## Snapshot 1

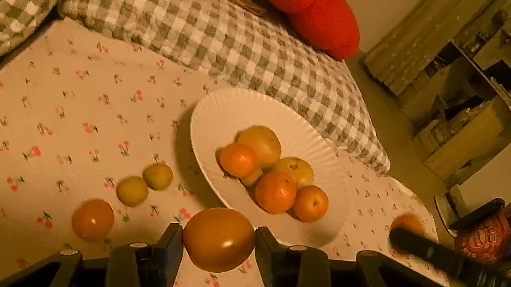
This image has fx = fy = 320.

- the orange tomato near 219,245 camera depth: 13.9 cm
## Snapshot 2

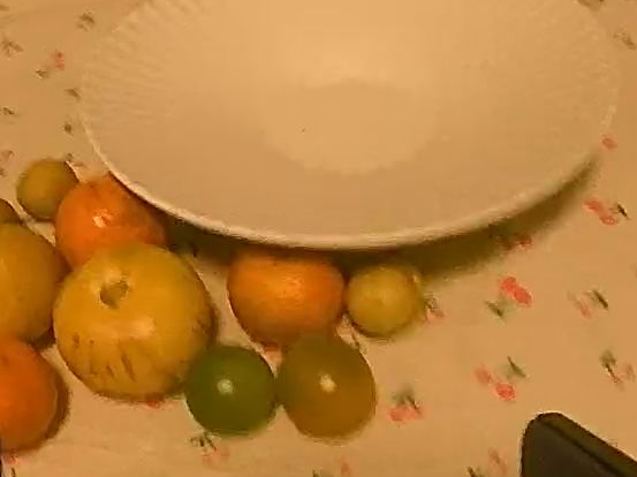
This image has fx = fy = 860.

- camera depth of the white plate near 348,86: 37.0 cm
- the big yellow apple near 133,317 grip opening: 4.8 cm
